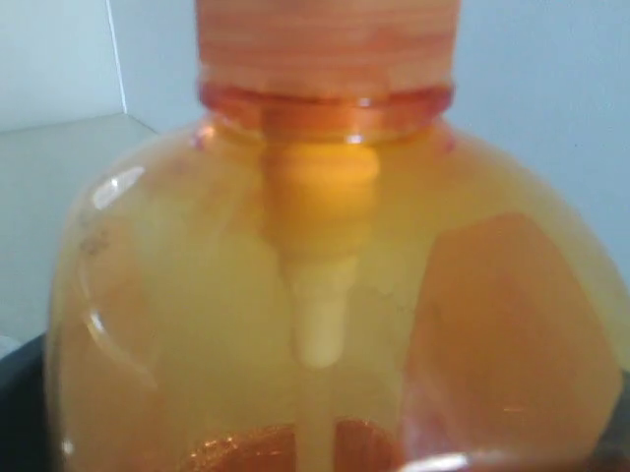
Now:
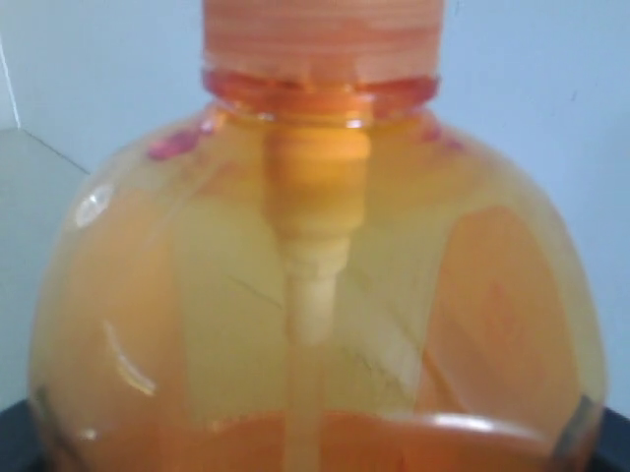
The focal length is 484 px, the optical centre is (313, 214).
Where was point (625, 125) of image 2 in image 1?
out of view
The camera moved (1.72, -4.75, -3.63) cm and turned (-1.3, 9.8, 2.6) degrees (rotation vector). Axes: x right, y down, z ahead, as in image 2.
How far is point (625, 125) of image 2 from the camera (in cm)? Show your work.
Match in image 1: out of view, so can't triangulate
Estimated depth ≈ 26.0 cm
